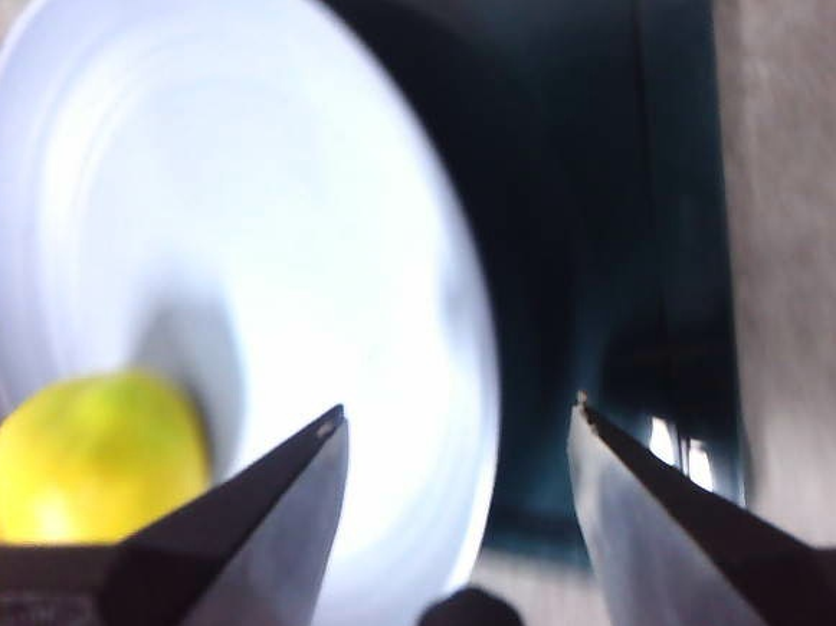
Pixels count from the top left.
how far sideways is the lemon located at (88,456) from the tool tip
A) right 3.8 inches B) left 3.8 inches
B
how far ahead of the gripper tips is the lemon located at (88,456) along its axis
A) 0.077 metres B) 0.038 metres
B
